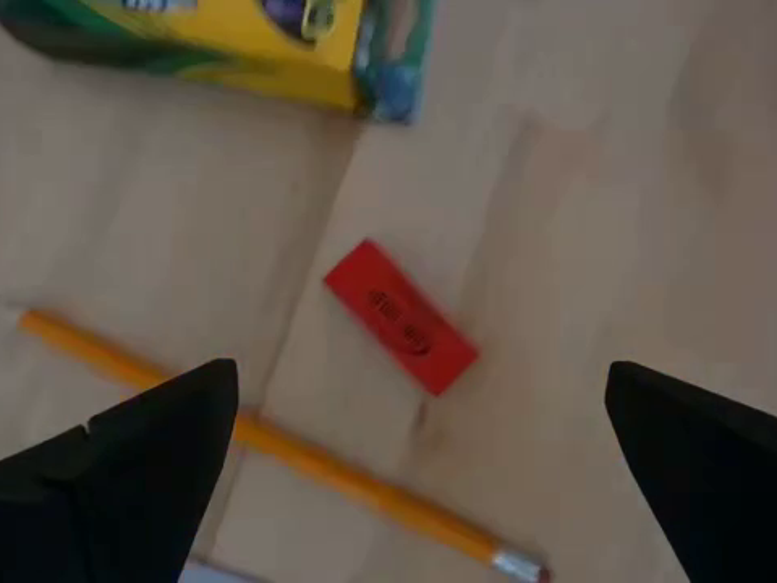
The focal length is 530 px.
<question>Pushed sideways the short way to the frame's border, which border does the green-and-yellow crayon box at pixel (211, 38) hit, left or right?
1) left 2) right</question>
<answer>1</answer>
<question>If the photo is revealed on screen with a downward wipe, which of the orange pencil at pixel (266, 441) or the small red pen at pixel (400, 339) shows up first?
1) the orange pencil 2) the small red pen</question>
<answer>2</answer>
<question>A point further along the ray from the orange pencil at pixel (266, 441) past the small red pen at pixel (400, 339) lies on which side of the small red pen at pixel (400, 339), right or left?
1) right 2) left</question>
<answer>1</answer>
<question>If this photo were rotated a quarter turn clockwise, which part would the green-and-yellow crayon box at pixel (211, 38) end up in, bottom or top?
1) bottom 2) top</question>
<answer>2</answer>
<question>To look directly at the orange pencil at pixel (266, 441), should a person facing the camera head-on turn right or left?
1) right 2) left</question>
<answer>1</answer>
